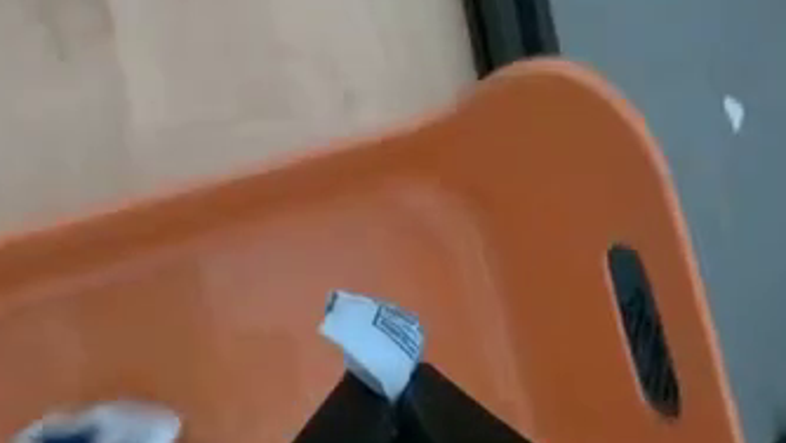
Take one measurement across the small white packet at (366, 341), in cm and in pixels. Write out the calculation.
Physical size ≈ 1.0 cm
Edges: (350, 370), (389, 305)
Apparent size = sqrt((389 - 350)^2 + (370 - 305)^2) = 76 px
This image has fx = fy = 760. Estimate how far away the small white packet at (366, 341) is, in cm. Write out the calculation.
Depth = focal length * physical size / apparent size = 760 * 1.0 / 76 = 10.0 cm
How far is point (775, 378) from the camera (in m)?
1.140
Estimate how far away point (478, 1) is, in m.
0.239
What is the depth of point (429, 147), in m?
0.214
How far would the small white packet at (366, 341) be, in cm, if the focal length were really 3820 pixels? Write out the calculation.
Depth = focal length * physical size / apparent size = 3820 * 1.0 / 76 = 50.3 cm
